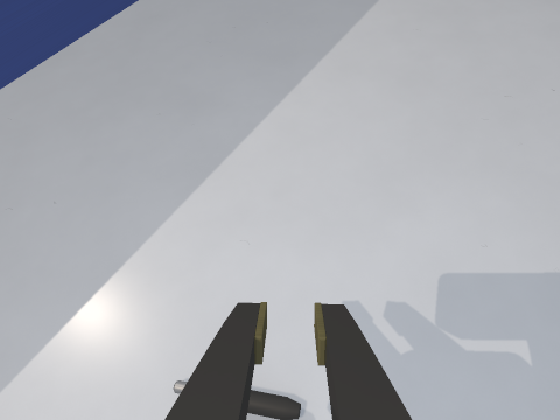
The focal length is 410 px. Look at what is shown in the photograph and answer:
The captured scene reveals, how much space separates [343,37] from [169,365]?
34.1 centimetres

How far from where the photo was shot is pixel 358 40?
405 mm

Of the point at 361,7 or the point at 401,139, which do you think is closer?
the point at 401,139

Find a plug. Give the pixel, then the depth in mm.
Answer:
[264,404], 201 mm

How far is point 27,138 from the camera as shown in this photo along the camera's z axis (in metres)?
0.374

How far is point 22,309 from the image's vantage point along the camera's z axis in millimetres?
264

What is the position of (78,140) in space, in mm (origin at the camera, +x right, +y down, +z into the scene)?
(-176, -61, 363)

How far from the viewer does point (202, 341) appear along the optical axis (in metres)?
0.236

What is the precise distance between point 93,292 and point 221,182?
0.114m

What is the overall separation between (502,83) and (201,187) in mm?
263

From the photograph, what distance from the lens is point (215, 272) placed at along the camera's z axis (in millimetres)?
263

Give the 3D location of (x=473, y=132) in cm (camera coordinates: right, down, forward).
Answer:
(14.7, -5.9, 30.9)

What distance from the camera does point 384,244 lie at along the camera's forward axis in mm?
259

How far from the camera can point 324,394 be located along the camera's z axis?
0.209 meters

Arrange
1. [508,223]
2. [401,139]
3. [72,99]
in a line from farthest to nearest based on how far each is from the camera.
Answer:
[72,99]
[401,139]
[508,223]

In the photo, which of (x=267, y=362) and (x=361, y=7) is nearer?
(x=267, y=362)

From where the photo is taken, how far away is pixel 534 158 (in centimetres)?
28.6

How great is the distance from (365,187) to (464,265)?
0.084 meters
